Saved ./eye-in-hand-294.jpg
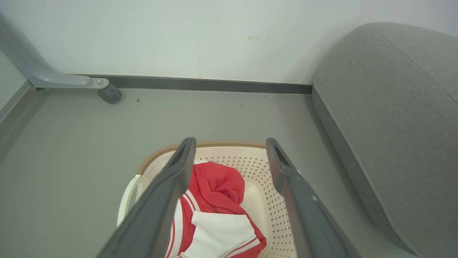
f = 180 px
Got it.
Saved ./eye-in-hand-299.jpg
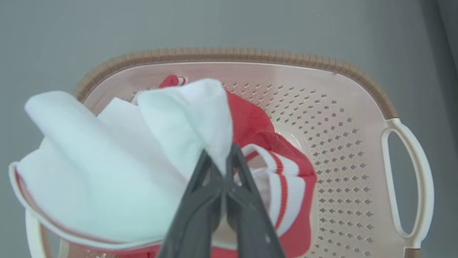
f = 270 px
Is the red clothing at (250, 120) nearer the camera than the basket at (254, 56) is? No
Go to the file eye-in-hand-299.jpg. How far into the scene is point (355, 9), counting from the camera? 0.476 m
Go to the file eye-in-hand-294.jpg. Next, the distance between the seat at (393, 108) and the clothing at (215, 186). 0.423 m
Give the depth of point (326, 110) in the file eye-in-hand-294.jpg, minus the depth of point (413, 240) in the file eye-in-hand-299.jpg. 0.316 m
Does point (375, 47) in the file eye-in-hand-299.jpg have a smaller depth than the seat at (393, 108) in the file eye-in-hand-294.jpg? No
